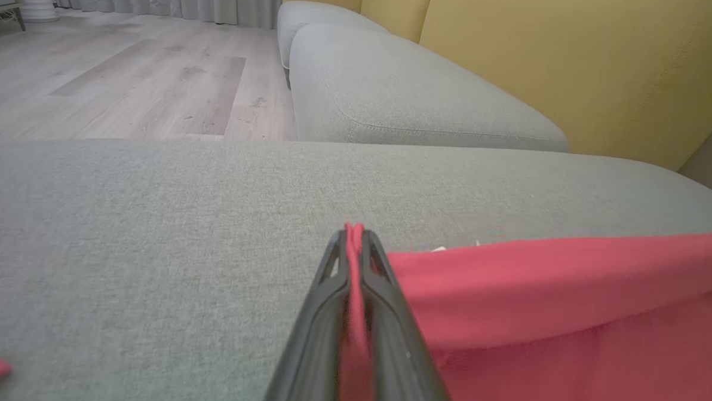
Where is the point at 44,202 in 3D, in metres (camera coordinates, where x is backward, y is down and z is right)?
(-0.187, 0.001, -0.213)

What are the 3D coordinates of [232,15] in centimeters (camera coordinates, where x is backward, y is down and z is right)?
(-298.6, -187.5, -125.8)

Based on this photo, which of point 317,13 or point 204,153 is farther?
point 317,13

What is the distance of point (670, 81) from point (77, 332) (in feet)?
2.952

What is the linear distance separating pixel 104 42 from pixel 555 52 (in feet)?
8.139

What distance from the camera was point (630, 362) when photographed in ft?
0.501

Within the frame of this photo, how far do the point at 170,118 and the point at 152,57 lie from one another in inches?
37.02

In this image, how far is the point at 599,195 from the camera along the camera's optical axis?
1.023 feet

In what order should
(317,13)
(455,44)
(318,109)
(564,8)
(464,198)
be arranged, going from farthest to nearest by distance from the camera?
(317,13) > (455,44) > (564,8) > (318,109) > (464,198)

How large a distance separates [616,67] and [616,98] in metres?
0.065

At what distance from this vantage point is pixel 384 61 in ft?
2.493

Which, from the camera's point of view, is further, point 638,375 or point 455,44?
point 455,44

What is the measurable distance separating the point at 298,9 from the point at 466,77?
4.867 ft

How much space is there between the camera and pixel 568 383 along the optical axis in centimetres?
14.1

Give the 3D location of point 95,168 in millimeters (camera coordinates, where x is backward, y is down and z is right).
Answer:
(-230, -26, -212)

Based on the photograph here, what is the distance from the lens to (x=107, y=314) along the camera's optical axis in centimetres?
13.1

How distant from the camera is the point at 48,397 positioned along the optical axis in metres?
0.101

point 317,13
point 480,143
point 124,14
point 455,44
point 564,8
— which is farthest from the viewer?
point 124,14

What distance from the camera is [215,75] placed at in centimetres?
161.8

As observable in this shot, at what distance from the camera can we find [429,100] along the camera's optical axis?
590 mm

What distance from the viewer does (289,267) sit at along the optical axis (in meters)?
0.168

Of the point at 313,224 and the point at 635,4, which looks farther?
the point at 635,4

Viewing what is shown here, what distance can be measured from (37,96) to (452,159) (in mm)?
1623
